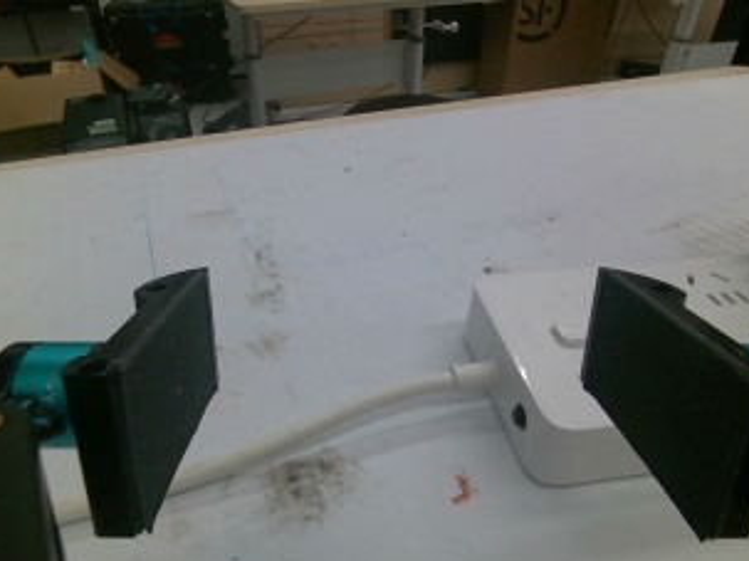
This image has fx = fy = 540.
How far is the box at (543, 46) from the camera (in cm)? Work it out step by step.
Physical span ≈ 57.7 cm
Edges: (483, 46), (606, 46)
Apparent span = 606 - 483 = 123 px
Distance = focal length · physical span / apparent span = 540 · 57.7 / 123 = 253.3 cm
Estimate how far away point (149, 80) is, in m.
2.55
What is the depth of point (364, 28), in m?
2.22
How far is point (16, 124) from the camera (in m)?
2.04
